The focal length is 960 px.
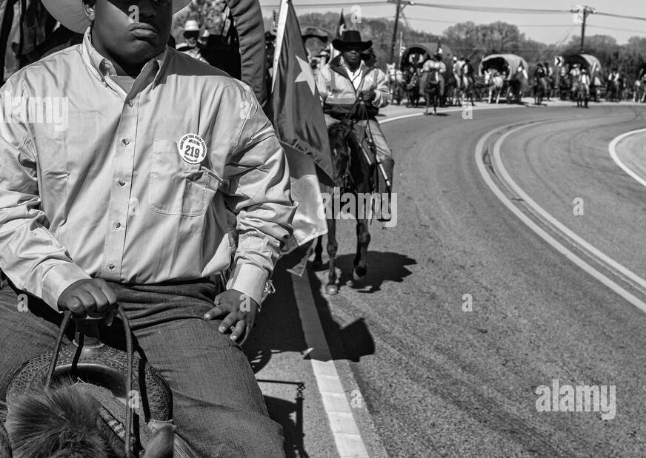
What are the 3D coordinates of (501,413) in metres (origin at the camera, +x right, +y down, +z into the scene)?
(1.21, 1.25, 6.41)

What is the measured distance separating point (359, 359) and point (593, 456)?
2188mm

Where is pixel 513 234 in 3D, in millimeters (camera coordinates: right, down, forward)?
(2590, 81, 12994)

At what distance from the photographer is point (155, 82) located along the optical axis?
3559mm

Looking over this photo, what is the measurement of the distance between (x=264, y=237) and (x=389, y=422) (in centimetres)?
279

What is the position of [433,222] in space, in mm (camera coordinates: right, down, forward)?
(1588, -96, 13712)

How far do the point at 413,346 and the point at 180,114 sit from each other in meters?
4.73

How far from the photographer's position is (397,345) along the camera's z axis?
7897 millimetres

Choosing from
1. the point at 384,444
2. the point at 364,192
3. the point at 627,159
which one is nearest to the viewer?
the point at 384,444

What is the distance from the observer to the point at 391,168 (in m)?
11.0

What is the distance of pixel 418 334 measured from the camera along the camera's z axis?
27.2 ft

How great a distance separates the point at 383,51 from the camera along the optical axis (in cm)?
6825

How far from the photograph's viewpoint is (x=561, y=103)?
50.0 metres

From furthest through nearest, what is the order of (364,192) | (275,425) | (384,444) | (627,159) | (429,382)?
(627,159)
(364,192)
(429,382)
(384,444)
(275,425)

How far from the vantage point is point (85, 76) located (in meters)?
3.56

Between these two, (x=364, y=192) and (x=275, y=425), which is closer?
(x=275, y=425)

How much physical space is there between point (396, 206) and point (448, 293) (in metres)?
5.18

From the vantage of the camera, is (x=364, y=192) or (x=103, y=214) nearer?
(x=103, y=214)

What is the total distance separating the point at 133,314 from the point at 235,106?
2.88ft

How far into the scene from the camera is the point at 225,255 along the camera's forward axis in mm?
3694

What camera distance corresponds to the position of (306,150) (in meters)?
7.25

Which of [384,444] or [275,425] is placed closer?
[275,425]

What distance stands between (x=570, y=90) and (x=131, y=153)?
51771 mm
